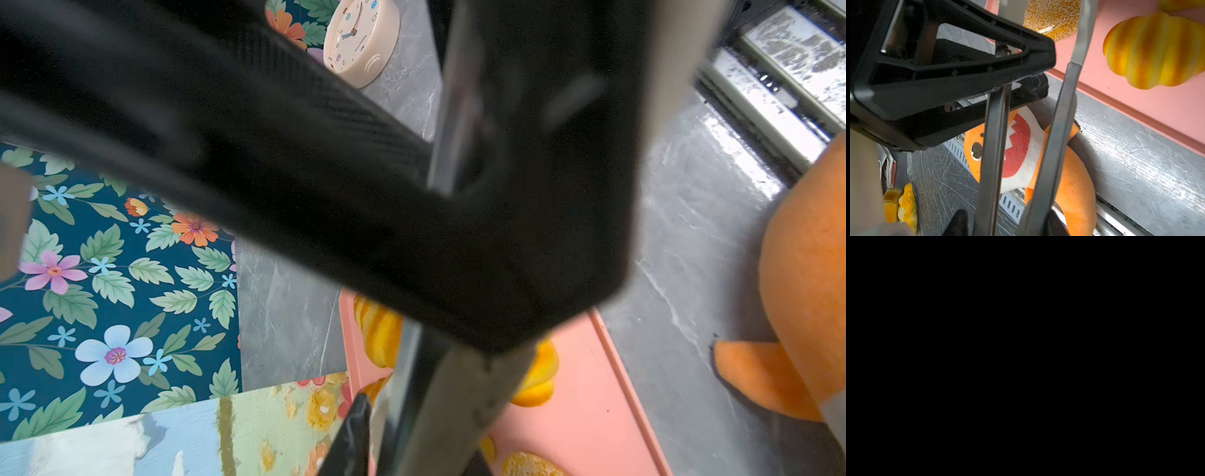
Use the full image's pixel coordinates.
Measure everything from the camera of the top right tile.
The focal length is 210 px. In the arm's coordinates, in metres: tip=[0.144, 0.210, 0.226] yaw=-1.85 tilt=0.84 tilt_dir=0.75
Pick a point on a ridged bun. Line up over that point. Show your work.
Ridged bun: pixel (1160, 50)
Going straight down, the gripper lands at: (1001, 219)
Offset right in the picture ≈ 0.034 m
Offset up in the picture ≈ 0.085 m
Picture right, in the arm's axes = (cos(yaw), sin(yaw)) = (cos(-1.85), sin(-1.85)) = (-0.276, -0.961)
Picture up, in the arm's axes = (-sin(yaw), cos(yaw)) = (0.961, -0.276)
Move = offset right × picture right + offset up × picture up = 0.034 × (-0.276, -0.961) + 0.085 × (0.961, -0.276) = (0.072, -0.056) m
New position = tip + move = (0.144, 0.210) + (0.072, -0.056) = (0.216, 0.154) m
Length of the move = √(0.072² + (-0.056)²) = 0.091 m
Lined up already (within 0.02 m)? 0.091 ≥ 0.02, so no
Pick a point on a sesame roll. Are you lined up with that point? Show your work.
Sesame roll: pixel (1053, 11)
Going straight down, the gripper lands at: (1001, 219)
Offset right in the picture ≈ -0.068 m (measured in the arm's xy plane; from this camera angle, the point appears right of the landing spot)
Offset up in the picture ≈ 0.136 m
Picture right, in the arm's axes = (cos(yaw), sin(yaw)) = (cos(-1.85), sin(-1.85)) = (-0.276, -0.961)
Picture up, in the arm's axes = (-sin(yaw), cos(yaw)) = (0.961, -0.276)
Move = offset right × picture right + offset up × picture up = -0.068 × (-0.276, -0.961) + 0.136 × (0.961, -0.276) = (0.149, 0.028) m
New position = tip + move = (0.144, 0.210) + (0.149, 0.028) = (0.293, 0.238) m
Length of the move = √(0.149² + 0.028²) = 0.152 m
Lined up (within 0.02 m)? 0.152 ≥ 0.02, so no
